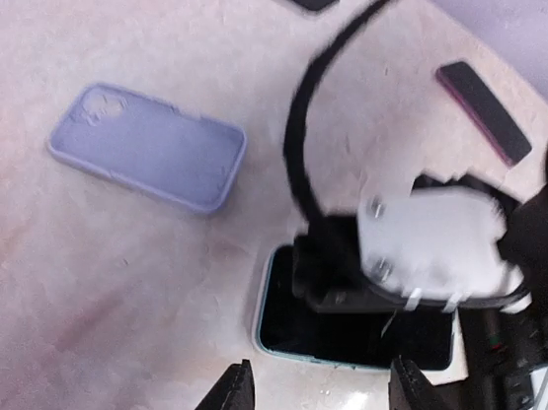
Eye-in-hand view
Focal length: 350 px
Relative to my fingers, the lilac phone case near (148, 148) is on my left.
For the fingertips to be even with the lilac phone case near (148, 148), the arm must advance 17.3cm.
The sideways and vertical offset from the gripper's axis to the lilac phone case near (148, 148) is 12.7cm left and 2.0cm up.
